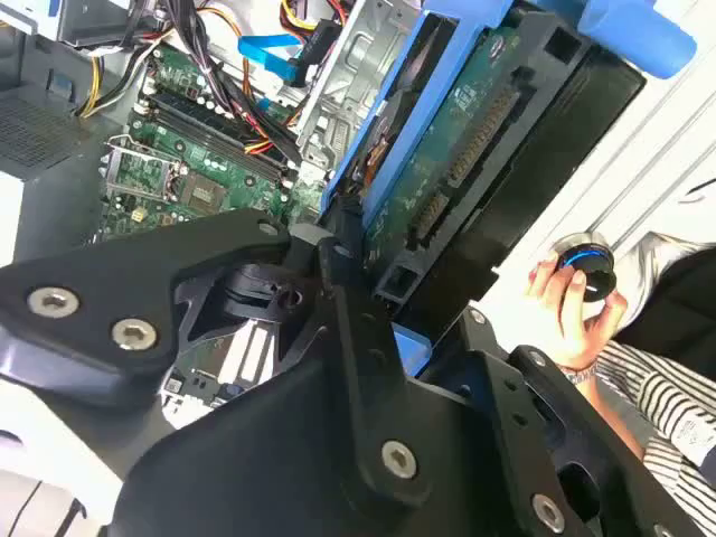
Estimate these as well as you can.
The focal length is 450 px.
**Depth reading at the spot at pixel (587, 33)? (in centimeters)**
7.9 cm

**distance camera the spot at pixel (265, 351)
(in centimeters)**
53.8 cm

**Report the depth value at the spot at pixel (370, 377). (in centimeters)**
7.4 cm

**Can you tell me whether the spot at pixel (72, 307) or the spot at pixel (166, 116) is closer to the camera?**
The spot at pixel (72, 307)

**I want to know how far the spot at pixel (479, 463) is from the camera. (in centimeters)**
7.6 cm

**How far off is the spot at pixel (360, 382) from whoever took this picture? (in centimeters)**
7.3 cm

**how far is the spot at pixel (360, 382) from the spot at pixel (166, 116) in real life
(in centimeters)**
41.3 cm

